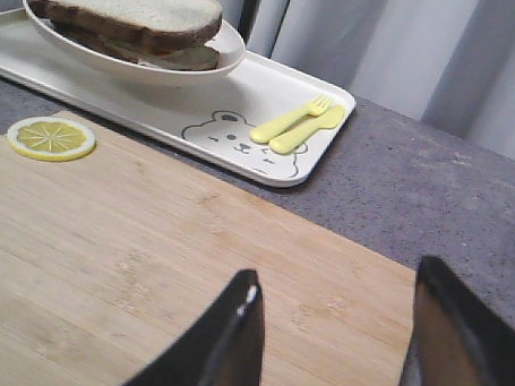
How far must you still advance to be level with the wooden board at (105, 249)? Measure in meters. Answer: 0.202m
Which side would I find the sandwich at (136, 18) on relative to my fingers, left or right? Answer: left
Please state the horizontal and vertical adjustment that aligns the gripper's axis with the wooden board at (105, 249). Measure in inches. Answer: left: 5.7in, down: 4.2in
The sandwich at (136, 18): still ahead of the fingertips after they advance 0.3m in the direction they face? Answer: yes
